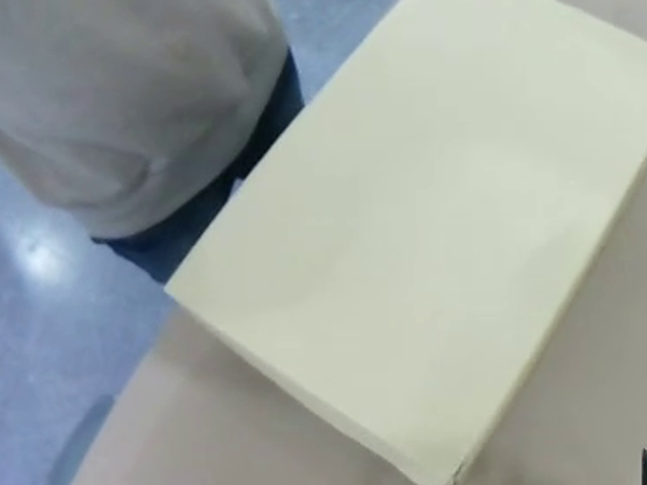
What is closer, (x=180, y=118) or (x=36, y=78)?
(x=36, y=78)

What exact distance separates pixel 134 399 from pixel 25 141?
0.874 feet

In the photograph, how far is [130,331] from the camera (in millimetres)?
1611

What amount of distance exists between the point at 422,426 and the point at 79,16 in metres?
0.414

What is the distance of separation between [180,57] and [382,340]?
366mm

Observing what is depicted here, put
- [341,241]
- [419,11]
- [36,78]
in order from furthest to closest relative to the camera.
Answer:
[36,78] → [419,11] → [341,241]

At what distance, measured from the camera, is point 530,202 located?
1.243 ft

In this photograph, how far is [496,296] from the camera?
0.359 meters

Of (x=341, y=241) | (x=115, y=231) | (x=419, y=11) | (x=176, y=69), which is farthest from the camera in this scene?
(x=115, y=231)

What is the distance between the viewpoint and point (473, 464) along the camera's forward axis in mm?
435

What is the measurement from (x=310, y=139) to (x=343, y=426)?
0.188m

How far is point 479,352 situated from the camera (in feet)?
1.141

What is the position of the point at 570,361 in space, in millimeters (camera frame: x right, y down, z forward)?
(185, 89, 450)

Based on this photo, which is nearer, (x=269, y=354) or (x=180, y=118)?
(x=269, y=354)

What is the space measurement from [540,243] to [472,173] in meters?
0.064

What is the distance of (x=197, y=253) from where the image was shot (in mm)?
408

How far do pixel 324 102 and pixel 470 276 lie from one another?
161 millimetres

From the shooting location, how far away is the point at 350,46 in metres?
1.724

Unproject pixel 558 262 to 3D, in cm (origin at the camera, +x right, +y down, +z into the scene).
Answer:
(13.8, 1.1, 36.0)

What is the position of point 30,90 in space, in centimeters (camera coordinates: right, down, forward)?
(-25.6, -13.2, 50.7)

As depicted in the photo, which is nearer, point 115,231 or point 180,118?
point 180,118

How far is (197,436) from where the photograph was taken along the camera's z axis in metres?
0.487

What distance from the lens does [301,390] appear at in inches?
14.34
